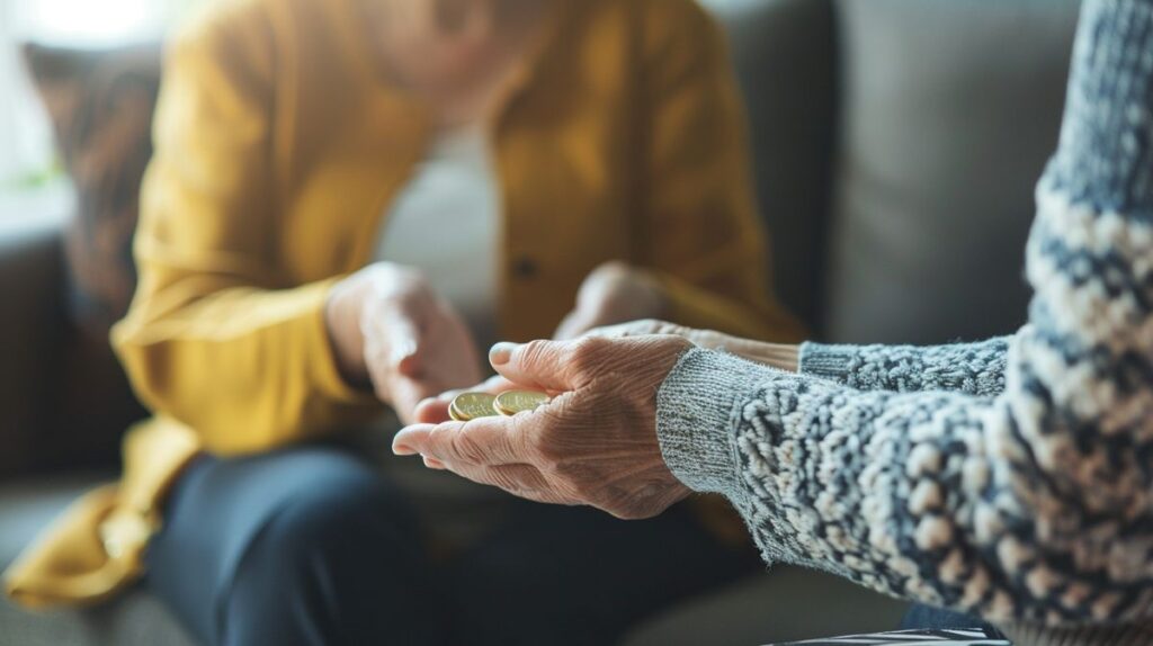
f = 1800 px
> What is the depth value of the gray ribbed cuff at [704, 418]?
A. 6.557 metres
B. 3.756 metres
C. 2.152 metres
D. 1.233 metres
D.
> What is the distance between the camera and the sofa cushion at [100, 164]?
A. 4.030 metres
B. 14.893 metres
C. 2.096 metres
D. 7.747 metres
C.
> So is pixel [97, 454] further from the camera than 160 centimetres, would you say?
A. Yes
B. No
A.
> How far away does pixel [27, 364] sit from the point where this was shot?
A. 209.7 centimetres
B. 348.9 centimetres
A.
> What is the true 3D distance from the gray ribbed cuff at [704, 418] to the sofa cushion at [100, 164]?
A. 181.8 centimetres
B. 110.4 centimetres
B.
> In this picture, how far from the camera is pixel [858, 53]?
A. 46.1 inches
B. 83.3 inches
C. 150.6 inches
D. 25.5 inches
B.
